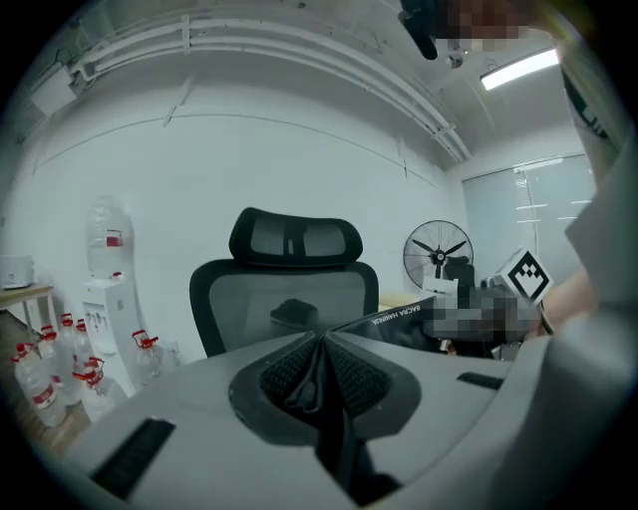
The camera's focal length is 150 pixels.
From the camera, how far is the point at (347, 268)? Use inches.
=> 19.1 in.
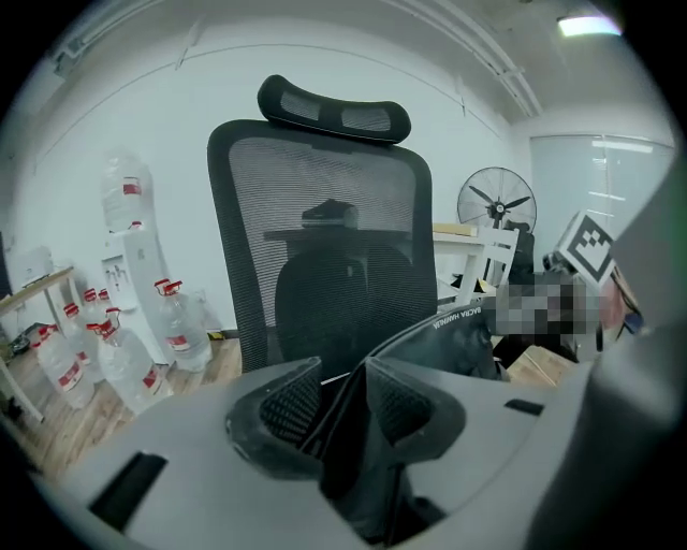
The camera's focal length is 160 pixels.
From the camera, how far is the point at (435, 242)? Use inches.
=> 19.4 in.
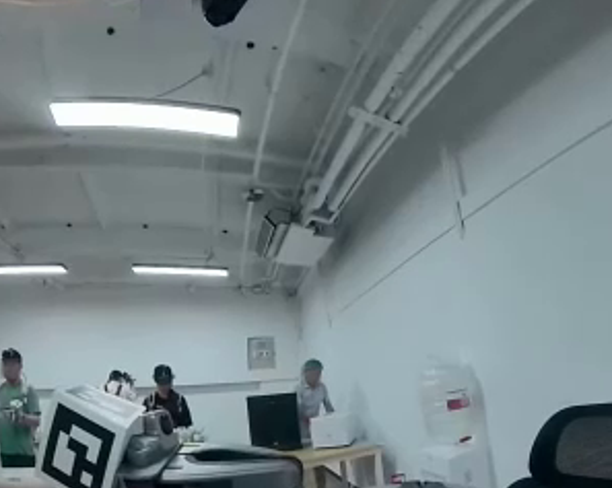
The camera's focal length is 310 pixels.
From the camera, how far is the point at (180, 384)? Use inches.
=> 214.6 in.
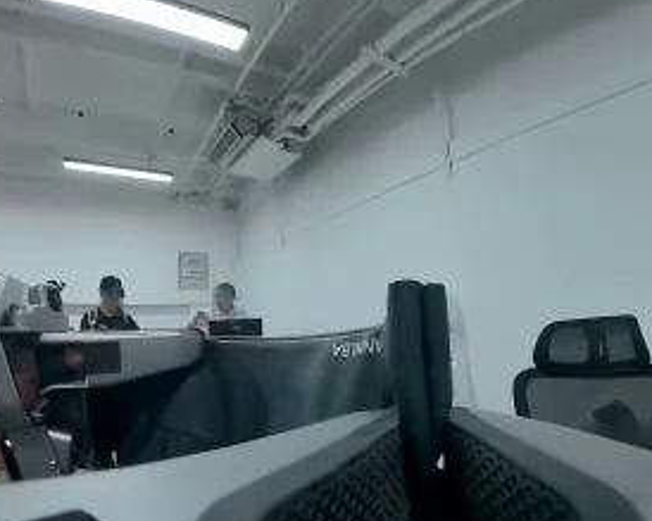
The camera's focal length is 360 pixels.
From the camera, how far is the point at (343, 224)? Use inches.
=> 137.4 in.
